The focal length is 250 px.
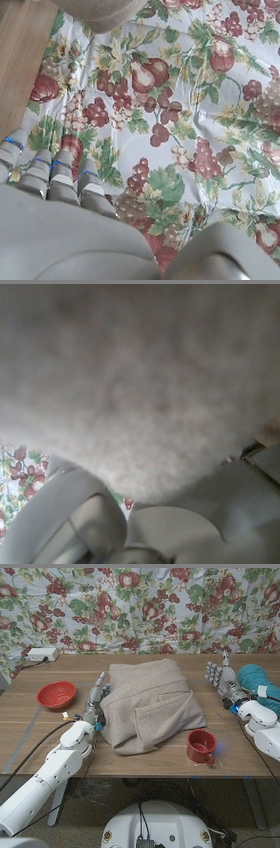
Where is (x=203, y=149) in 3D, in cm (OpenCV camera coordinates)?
(13.7, 2.0, 59.6)

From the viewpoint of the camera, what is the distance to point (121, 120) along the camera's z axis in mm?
554

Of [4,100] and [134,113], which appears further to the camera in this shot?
[134,113]

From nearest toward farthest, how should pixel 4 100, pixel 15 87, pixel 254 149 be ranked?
pixel 4 100 < pixel 15 87 < pixel 254 149

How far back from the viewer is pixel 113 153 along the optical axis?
524 millimetres

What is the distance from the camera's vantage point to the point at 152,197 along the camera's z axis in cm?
51.4

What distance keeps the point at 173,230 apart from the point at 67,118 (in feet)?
1.005

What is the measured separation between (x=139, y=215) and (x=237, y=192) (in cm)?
21.9

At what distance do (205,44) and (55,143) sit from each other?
15.34 inches

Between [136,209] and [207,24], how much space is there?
1.440 feet

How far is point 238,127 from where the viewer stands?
2.082ft

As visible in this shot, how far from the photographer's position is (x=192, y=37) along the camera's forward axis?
58.6 centimetres

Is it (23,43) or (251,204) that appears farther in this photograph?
(251,204)

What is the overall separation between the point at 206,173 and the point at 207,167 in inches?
0.54

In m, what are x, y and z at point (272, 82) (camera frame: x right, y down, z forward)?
(0.297, -0.122, 0.624)

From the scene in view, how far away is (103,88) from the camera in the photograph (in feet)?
1.830

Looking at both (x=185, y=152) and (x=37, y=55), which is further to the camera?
(x=185, y=152)

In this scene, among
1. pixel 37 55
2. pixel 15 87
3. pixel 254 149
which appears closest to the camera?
pixel 15 87

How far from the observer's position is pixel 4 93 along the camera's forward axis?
34.8 cm

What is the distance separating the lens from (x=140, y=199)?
20.19 inches

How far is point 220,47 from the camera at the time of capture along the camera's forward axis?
60.2 centimetres

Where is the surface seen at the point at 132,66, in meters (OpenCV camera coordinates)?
(-0.021, -0.155, 0.577)

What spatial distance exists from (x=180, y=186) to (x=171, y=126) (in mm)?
127
